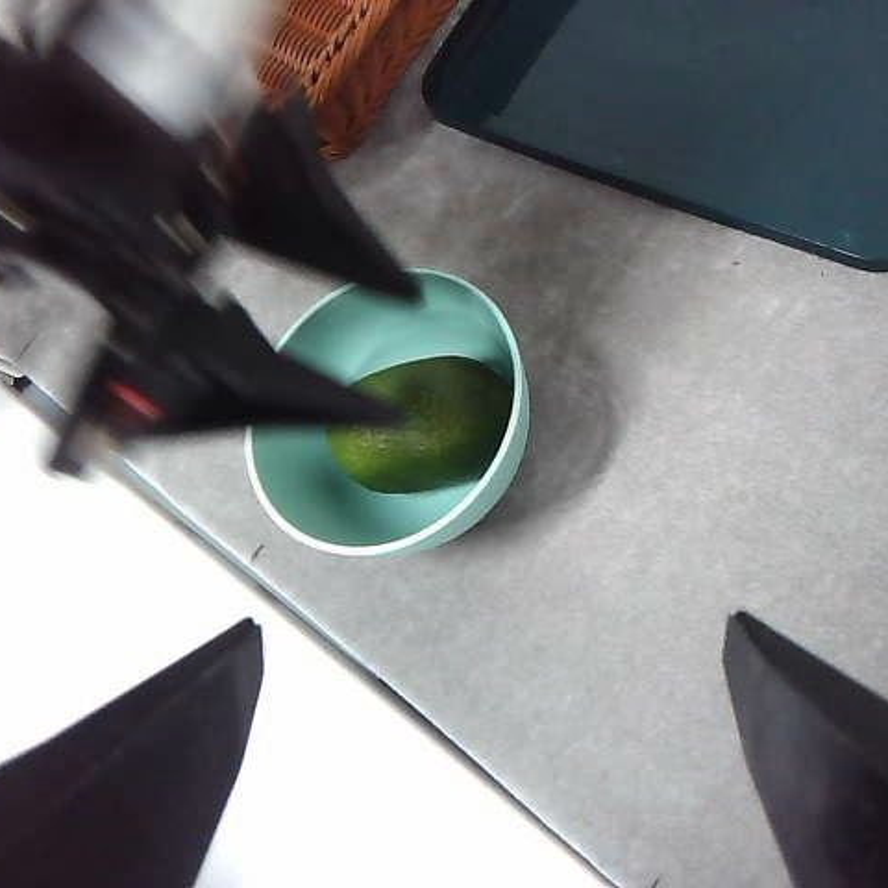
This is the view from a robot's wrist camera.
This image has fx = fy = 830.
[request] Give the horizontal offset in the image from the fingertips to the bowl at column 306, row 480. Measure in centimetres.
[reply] Left: 7.9 centimetres
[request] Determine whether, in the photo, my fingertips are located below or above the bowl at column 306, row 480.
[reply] Below
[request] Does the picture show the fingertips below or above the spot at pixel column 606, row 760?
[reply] Above
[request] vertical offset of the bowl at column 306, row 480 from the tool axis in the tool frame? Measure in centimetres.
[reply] Down: 6.9 centimetres
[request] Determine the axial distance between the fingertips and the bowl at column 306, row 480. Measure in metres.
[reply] Around 0.216 metres
